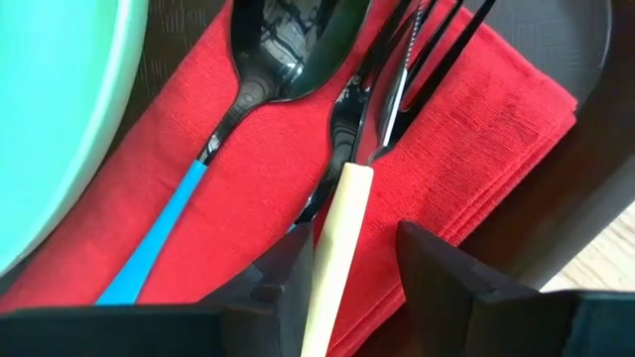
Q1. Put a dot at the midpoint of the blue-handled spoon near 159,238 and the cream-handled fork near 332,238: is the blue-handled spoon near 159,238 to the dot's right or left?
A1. Left.

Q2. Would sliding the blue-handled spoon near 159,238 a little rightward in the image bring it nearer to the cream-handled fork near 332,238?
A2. Yes.

